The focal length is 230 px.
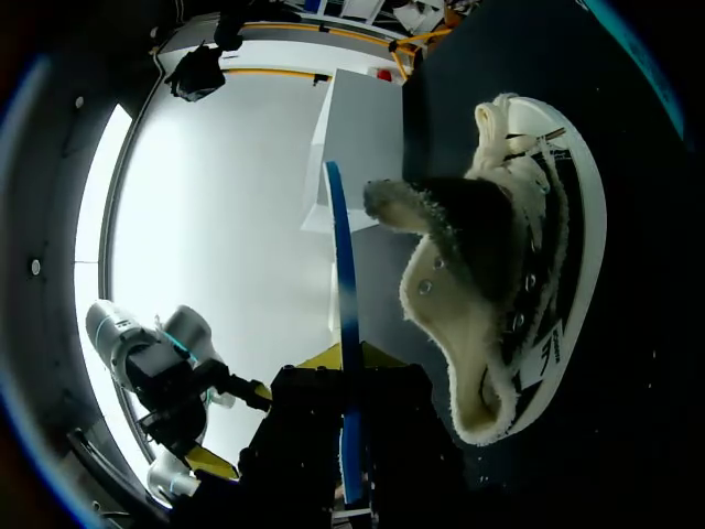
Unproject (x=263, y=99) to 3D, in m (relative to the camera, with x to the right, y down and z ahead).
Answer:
(-0.691, -1.248, 1.375)

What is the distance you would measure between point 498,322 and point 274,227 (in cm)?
153.9

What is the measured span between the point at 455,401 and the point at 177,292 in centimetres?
175.9

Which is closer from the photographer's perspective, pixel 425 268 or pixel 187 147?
pixel 425 268

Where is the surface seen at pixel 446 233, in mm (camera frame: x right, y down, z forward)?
(30, -9, 70)

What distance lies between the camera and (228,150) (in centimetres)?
134.8

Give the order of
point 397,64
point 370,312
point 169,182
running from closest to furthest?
point 370,312 → point 169,182 → point 397,64

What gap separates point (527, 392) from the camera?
91mm

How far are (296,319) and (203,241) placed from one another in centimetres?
84.7

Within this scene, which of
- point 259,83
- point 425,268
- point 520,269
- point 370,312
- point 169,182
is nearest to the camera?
point 520,269

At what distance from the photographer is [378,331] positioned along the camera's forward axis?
16.91 inches

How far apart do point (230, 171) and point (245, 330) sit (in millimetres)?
1103

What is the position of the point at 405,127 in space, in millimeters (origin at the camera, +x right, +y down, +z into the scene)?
(95, -245, 367)

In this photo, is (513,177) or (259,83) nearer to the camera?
(513,177)

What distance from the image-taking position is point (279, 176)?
1463mm

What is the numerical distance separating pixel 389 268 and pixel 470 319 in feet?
0.870

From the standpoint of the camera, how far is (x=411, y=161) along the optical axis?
350mm

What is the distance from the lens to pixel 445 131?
257 mm

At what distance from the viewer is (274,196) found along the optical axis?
146.4 centimetres

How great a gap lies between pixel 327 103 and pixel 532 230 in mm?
519

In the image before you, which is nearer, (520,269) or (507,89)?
(520,269)

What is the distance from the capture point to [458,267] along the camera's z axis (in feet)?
0.233

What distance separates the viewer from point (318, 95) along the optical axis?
148.0cm
